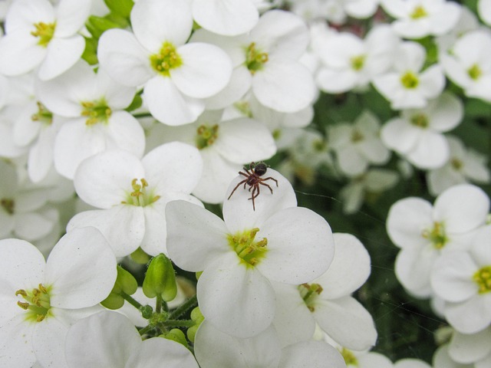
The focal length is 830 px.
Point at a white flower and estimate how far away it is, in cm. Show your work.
Pixel: (248, 251)
Opposite edges: (182, 268), (324, 219)
Size in the image = sqrt((324 - 182)^2 + (268 - 219)^2) = 150 px
Real size ≈ 1.6 cm
Depth = focal length * real size / size in the image = 830 * 1.6 / 150 = 8.9 cm
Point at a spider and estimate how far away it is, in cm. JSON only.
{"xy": [255, 180], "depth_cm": 9.0}
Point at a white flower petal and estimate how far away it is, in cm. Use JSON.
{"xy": [235, 297], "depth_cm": 8.6}
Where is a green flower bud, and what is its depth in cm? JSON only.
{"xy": [160, 279], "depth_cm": 9.3}
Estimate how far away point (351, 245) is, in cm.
10.1
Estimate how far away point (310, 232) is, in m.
0.088
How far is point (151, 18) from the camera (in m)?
0.109
